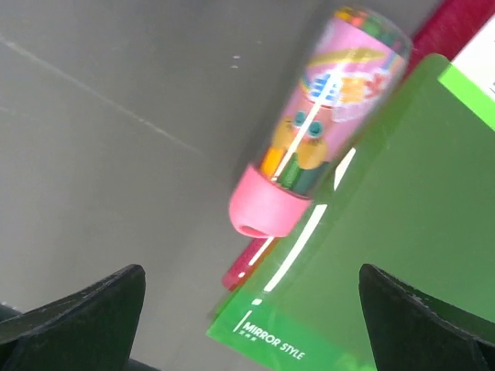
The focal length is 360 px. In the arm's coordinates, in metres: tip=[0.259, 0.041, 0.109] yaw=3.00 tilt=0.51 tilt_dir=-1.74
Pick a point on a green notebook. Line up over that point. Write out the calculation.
Green notebook: at (436, 203)
Where the gripper would land: (250, 221)
Gap right in the picture ≈ 0.122 m
Gap up in the picture ≈ 0.003 m
Picture right, in the arm's axes = (cos(yaw), sin(yaw)) = (cos(3.00), sin(3.00)) = (-0.990, 0.141)
Picture up, in the arm's axes = (-sin(yaw), cos(yaw)) = (-0.141, -0.990)
Move = gap right × picture right + gap up × picture up = 0.122 × (-0.990, 0.141) + 0.003 × (-0.141, -0.990) = (-0.121, 0.014) m
Goal = tip + move = (0.259, 0.041) + (-0.121, 0.014) = (0.138, 0.055) m
Distance to move = √((-0.121)² + 0.014²) = 0.122 m
Lined up before moving (within 0.02 m)? 0.122 ≥ 0.02, so no
